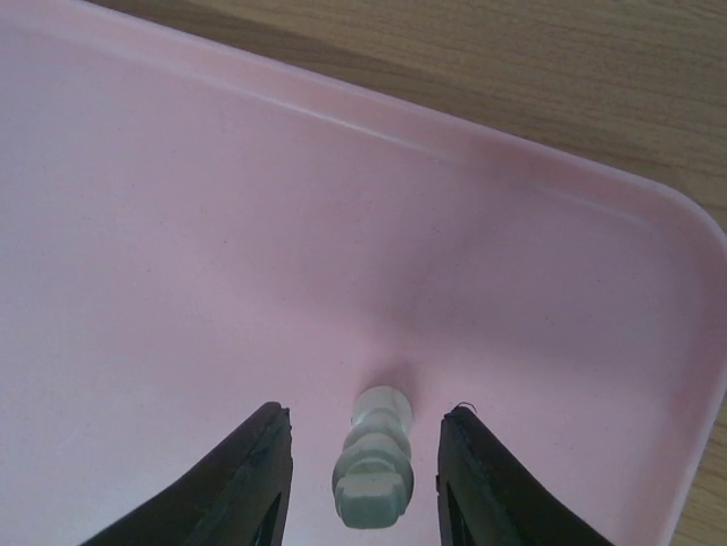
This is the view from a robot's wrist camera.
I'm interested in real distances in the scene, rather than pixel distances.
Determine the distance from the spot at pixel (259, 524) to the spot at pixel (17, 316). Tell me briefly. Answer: 11.8 cm or so.
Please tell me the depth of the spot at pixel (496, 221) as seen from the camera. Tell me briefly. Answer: It's 12.9 cm away.
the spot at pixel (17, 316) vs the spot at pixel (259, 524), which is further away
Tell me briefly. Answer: My answer is the spot at pixel (17, 316).
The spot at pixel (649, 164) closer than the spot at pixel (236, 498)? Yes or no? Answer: no
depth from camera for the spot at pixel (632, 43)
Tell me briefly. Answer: The depth is 12.8 cm.
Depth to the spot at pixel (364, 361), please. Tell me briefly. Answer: The spot at pixel (364, 361) sits about 13.2 cm away.
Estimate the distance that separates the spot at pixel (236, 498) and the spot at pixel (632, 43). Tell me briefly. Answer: Around 15.2 cm, point to point.
